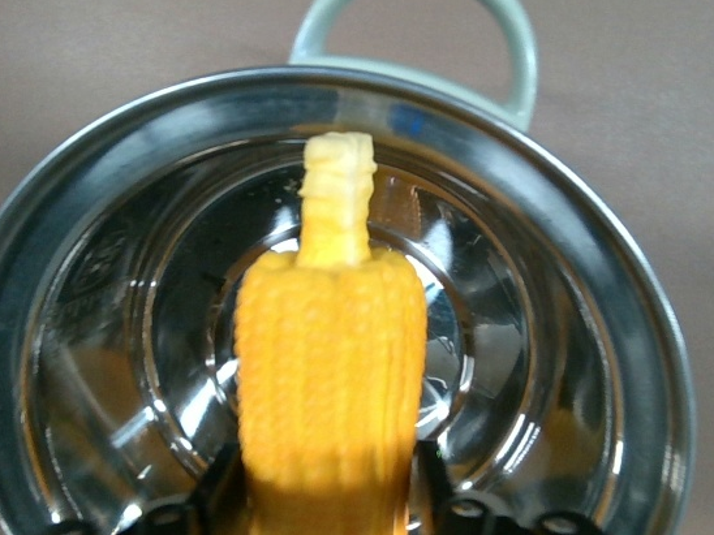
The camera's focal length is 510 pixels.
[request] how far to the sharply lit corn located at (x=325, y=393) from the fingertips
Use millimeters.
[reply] 38
